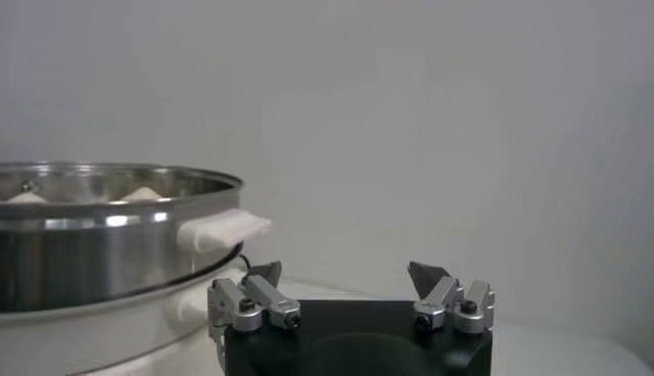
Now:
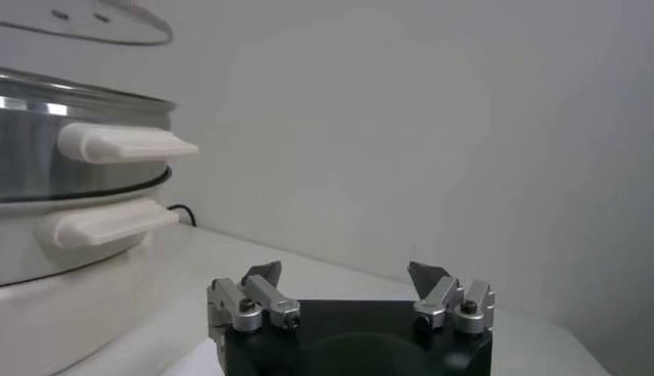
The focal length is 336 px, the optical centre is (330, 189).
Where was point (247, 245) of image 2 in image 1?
[299, 286]
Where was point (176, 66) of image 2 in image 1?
[221, 131]
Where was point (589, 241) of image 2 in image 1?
[627, 257]
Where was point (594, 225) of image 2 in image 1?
[630, 241]
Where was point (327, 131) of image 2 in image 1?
[362, 176]
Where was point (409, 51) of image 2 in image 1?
[430, 98]
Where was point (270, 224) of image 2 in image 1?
[318, 264]
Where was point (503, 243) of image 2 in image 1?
[541, 265]
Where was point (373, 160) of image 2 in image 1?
[408, 199]
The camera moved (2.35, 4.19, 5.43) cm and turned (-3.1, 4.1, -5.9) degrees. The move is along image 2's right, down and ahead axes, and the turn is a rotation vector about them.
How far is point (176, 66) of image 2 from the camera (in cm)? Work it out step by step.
In image 1: (221, 131)
Lens distortion: small
With the camera's turn undone = (221, 131) rotated by (3.1, -4.1, 5.9) degrees = (200, 98)
Shift in y = 98 − 66 = 32 px
Pixels from centre = 98 − 189 = -91 px
Depth = (focal length × move down − pixels from centre × move ahead) / shift = (336 × 4.19 − (-91) × 5.43) / 32 = (1407.84 − (-494.13)) / 32 = 1901.97 / 32 = 59.4 cm
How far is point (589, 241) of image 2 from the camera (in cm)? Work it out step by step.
In image 1: (627, 257)
Lens distortion: small
With the camera's turn undone = (627, 257) rotated by (3.1, -4.1, 5.9) degrees = (577, 262)
Shift in y = 262 − 241 = 21 px
Pixels from centre = 262 − 189 = 73 px
Depth = (focal length × move down − pixels from centre × move ahead) / shift = (336 × 4.19 − 73 × 5.43) / 21 = (1407.84 − 396.39) / 21 = 1011.45 / 21 = 48.2 cm
